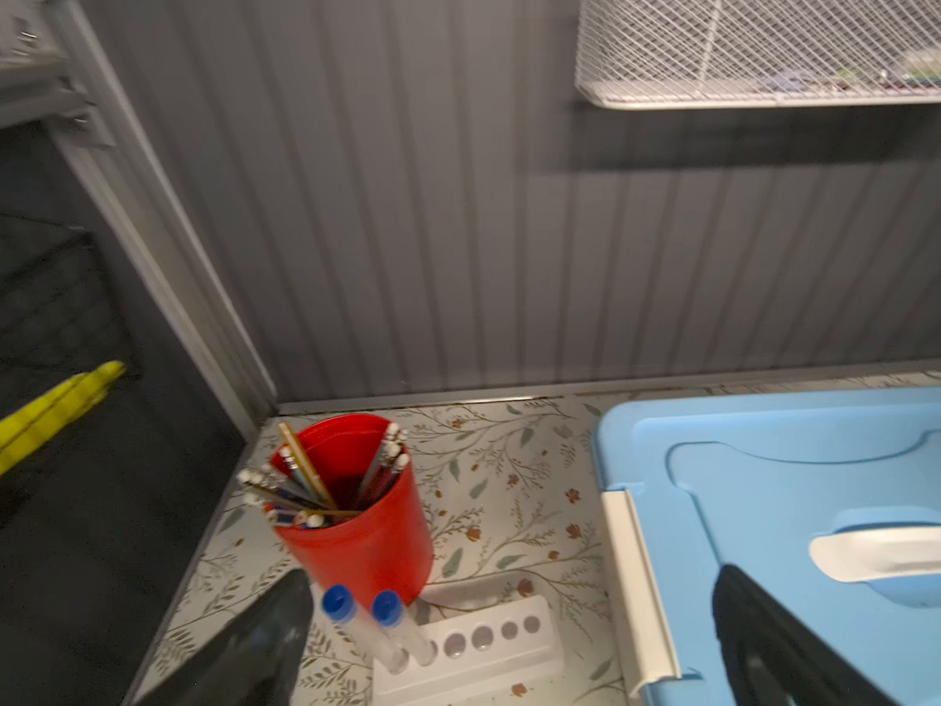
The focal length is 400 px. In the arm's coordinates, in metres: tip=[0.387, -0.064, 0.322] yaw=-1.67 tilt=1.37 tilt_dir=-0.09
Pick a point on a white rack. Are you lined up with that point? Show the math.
White rack: at (482, 654)
Spot straight below the gripper: below the picture
Error right in the picture ≈ -0.028 m
Error up in the picture ≈ 0.070 m
Picture right, in the arm's axes = (cos(yaw), sin(yaw)) = (cos(-1.67), sin(-1.67)) = (-0.099, -0.995)
Picture up, in the arm's axes = (-sin(yaw), cos(yaw)) = (0.995, -0.099)
Move = error right · picture right + error up · picture up = -0.028 · (-0.099, -0.995) + 0.070 · (0.995, -0.099) = (0.072, 0.021) m
Target = tip + move = (0.387, -0.064) + (0.072, 0.021) = (0.459, -0.043) m
Length of the move = √(0.072² + 0.021²) = 0.075 m
Lined up (within 0.02 m)? 0.075 ≥ 0.02, so no
